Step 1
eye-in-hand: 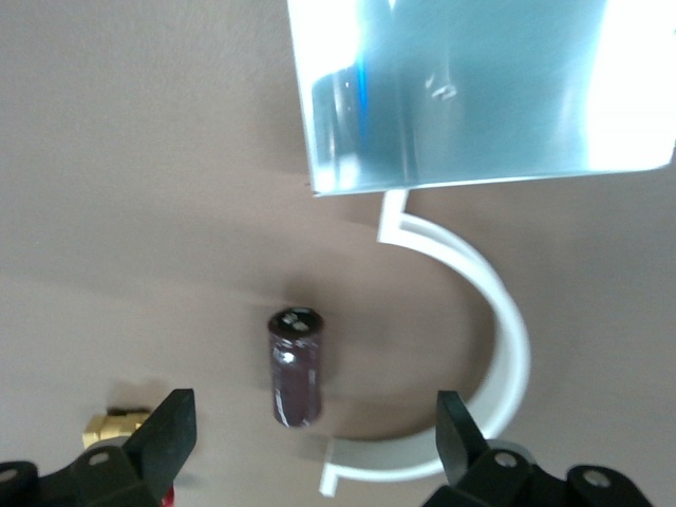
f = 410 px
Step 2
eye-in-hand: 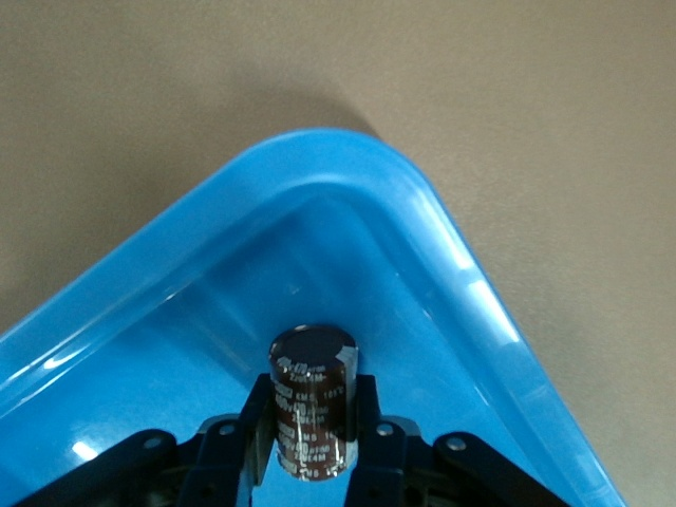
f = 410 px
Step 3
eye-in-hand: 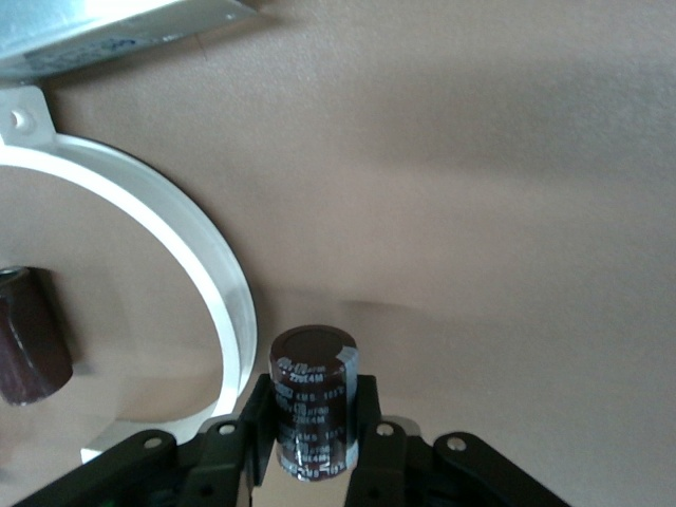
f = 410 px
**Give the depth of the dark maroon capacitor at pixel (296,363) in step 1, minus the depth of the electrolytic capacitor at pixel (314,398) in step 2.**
0.087 m

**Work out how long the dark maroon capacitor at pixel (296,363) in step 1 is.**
0.067 m

